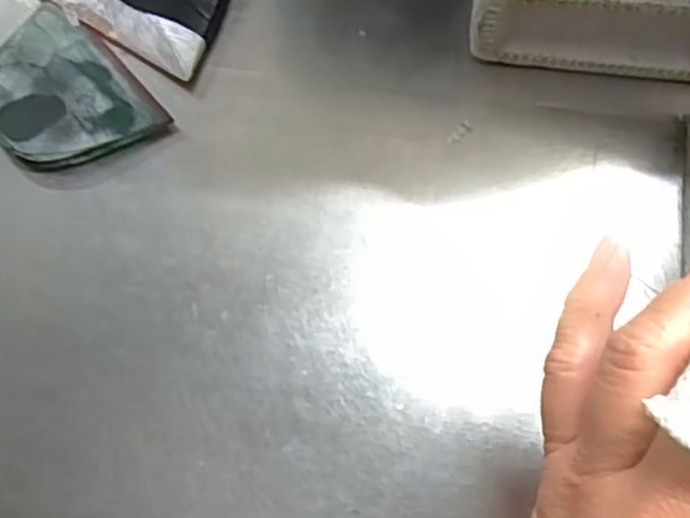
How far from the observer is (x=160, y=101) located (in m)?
0.328

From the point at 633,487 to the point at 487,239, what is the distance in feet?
0.497

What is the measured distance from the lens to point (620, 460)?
6.66 inches

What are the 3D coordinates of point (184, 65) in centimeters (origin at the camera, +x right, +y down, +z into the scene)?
(-6.8, -8.2, 32.9)

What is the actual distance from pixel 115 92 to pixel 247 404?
0.472 feet

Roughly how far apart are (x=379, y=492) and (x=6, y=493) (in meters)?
0.138

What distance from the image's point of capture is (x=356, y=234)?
0.305 m

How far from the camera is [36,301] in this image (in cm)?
30.6

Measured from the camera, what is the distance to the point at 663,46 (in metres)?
0.305

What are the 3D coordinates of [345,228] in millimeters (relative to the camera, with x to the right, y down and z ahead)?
(0, -12, 306)

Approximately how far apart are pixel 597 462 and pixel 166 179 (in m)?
0.214

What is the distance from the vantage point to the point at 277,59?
1.097 feet

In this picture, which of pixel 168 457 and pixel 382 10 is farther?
pixel 382 10

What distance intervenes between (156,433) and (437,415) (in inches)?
4.19

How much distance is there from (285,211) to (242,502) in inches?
4.49

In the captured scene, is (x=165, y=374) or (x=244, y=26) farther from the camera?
(x=244, y=26)

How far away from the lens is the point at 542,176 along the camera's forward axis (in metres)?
0.309

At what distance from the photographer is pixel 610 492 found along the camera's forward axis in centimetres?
16.7

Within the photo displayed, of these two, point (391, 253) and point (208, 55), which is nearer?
point (391, 253)

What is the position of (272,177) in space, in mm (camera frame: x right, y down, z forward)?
(-30, -34, 318)

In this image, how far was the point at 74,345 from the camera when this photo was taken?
303mm
